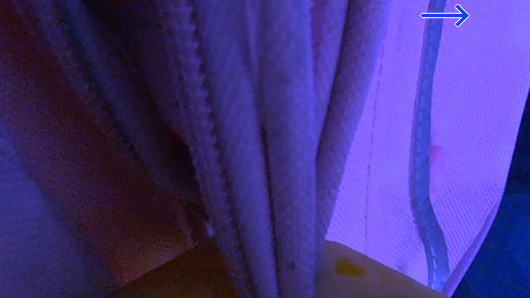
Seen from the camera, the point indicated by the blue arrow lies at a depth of 11.8 centimetres.
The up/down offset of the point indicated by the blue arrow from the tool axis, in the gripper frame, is 3.5 centimetres up.
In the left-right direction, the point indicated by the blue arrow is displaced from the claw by 4.3 centimetres right.
